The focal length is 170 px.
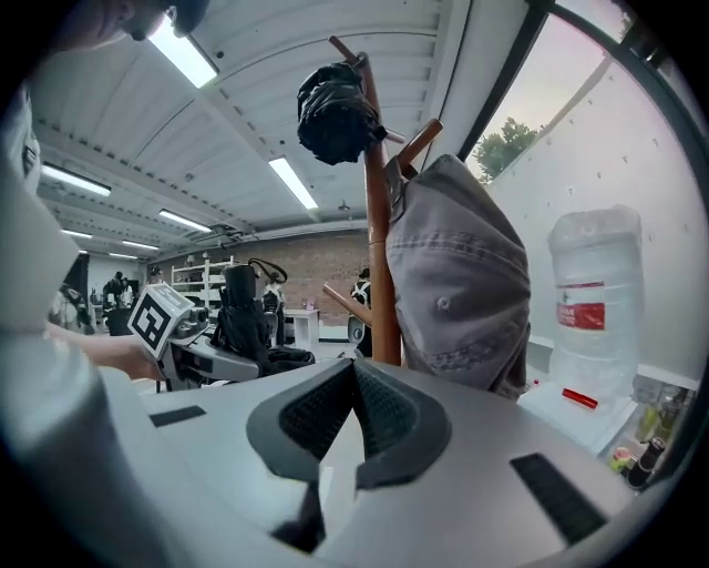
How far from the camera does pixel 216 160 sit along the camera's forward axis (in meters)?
1.506

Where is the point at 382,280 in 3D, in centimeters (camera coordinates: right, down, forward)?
(2.8, 0.1, 17.3)

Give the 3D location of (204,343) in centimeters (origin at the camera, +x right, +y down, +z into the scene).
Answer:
(-20.4, 8.6, 17.2)

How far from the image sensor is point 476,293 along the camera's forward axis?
7.6cm

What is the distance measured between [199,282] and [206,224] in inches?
57.68

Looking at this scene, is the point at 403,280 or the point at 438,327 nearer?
the point at 438,327

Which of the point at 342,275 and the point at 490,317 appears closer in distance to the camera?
the point at 490,317

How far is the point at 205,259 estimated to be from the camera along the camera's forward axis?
11.517ft

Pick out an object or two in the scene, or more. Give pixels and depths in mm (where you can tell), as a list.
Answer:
- large water bottle (593,301)
- cap (460,290): 81 mm

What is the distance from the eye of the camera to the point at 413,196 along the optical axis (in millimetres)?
124

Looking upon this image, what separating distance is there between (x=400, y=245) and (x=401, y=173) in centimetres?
10.6

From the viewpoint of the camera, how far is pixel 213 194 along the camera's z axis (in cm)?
218.8

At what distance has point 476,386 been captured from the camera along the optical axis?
0.072 metres

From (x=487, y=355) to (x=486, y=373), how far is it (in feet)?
0.036

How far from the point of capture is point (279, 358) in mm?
234

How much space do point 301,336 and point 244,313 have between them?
10.853ft

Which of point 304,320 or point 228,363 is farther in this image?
point 304,320

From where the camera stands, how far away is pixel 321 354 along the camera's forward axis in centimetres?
290.2
